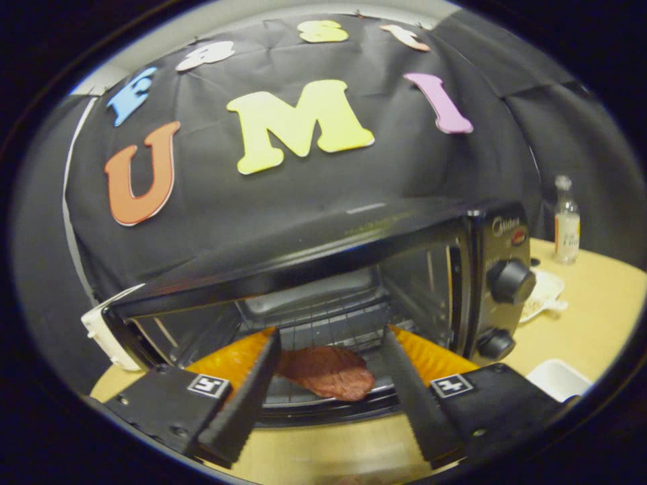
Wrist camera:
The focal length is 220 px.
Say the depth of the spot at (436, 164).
Roughly 47.6 centimetres.
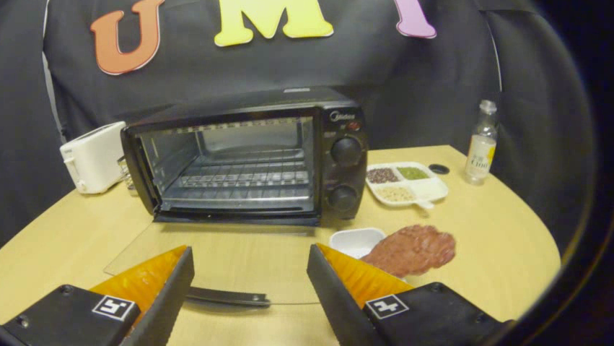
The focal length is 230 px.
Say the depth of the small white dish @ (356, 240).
Roughly 26.8 centimetres.
